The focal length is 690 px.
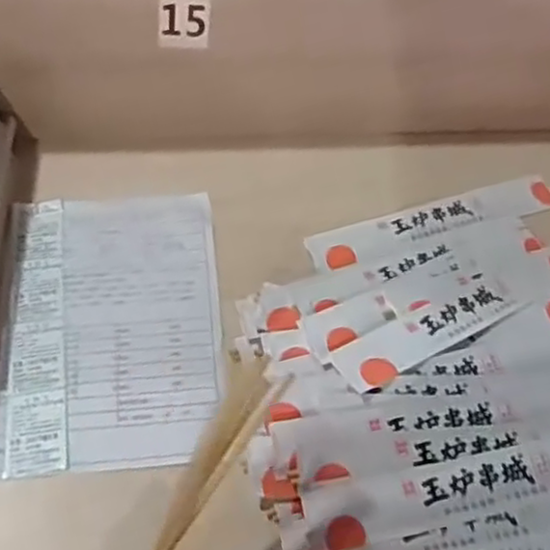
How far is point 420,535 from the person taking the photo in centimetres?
55.0

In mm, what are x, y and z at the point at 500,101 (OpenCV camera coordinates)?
(275, -214, 858)

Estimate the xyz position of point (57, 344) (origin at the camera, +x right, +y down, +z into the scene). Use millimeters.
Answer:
(-197, 62, 623)

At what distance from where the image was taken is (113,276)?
667mm

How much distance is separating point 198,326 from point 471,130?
457mm

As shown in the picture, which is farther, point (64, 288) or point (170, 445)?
point (64, 288)

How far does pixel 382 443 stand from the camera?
0.561m

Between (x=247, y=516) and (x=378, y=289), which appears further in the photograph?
(x=378, y=289)

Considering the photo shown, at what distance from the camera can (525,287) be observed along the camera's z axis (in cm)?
66.7

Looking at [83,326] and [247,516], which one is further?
[83,326]

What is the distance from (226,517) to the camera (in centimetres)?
54.9

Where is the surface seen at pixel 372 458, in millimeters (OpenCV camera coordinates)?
(74, 140, 558)

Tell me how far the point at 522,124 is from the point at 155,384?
56.0 cm

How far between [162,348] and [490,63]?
0.522 m

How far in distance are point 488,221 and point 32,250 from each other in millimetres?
465

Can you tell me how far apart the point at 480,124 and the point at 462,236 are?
23.1 cm

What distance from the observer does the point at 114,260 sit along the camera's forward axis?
2.222 feet

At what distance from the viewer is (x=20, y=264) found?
0.667 m

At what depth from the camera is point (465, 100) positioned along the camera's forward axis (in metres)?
0.863

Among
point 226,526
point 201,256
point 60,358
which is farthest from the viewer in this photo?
point 201,256

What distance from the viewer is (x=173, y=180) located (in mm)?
773

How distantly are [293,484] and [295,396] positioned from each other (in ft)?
0.219

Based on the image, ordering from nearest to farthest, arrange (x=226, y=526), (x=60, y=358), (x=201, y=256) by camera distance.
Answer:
(x=226, y=526)
(x=60, y=358)
(x=201, y=256)
